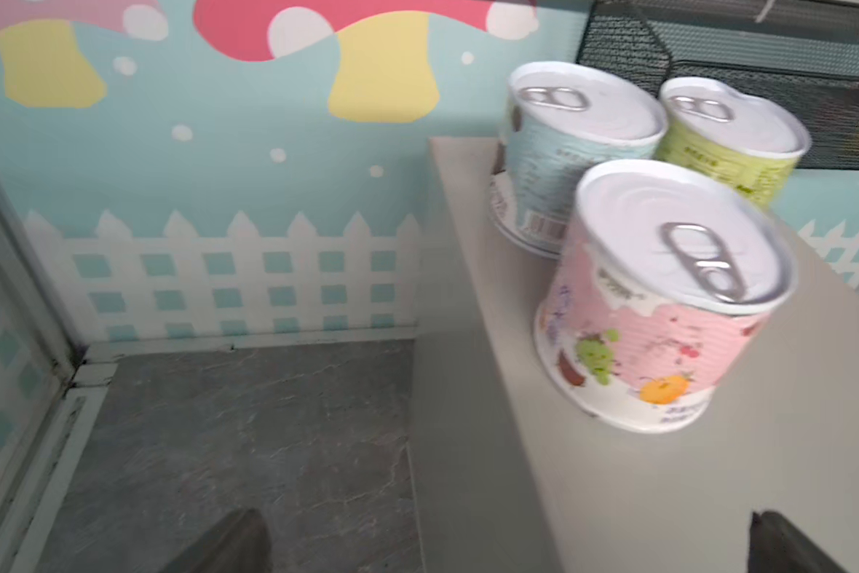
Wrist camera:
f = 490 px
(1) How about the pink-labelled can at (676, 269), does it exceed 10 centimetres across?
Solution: nope
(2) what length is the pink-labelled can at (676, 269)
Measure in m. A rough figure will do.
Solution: 0.09 metres
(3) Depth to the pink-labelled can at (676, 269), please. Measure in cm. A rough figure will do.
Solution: 15 centimetres
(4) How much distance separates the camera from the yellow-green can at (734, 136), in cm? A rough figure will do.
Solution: 23 centimetres
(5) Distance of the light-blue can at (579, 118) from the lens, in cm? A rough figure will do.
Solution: 21 centimetres
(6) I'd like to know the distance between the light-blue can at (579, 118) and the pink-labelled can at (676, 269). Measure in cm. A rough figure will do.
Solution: 9 centimetres
